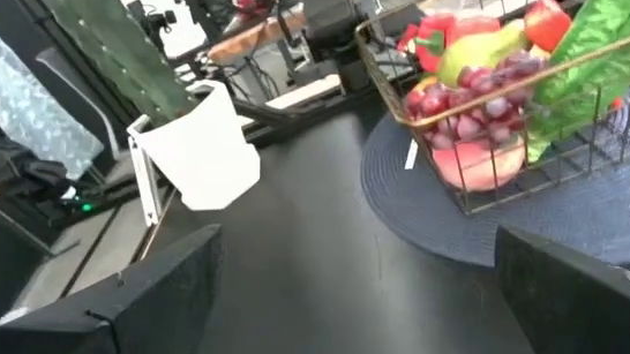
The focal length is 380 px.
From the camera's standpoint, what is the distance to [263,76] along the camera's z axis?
64.75 inches

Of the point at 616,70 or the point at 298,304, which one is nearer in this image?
the point at 616,70

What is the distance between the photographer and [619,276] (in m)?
0.070

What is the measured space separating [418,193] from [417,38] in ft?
0.570

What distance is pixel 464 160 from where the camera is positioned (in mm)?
289

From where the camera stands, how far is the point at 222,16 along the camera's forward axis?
1678 mm

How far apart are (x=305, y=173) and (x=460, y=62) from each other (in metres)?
0.246

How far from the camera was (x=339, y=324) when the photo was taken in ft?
0.966

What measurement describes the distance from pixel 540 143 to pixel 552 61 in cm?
7.7

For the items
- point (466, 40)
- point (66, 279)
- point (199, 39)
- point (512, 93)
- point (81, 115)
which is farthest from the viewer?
point (81, 115)

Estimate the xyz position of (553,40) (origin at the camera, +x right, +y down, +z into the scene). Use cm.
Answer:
(18.2, -10.4, 27.7)

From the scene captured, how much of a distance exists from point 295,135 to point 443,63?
0.303 meters

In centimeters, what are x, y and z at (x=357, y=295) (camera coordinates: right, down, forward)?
(3.5, 9.9, 30.9)

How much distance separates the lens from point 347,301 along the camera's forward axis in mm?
309

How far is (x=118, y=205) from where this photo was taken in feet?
2.290

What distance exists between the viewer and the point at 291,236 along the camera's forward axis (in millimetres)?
406

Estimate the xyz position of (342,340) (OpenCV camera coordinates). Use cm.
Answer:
(2.1, 12.5, 28.3)

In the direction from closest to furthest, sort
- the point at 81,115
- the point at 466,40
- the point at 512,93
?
the point at 512,93 → the point at 466,40 → the point at 81,115

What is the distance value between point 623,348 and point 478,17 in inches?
14.08

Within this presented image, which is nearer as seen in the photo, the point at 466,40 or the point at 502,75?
the point at 502,75

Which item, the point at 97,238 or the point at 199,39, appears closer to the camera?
the point at 199,39

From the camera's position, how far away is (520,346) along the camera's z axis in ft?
0.737

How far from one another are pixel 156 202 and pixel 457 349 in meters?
0.494
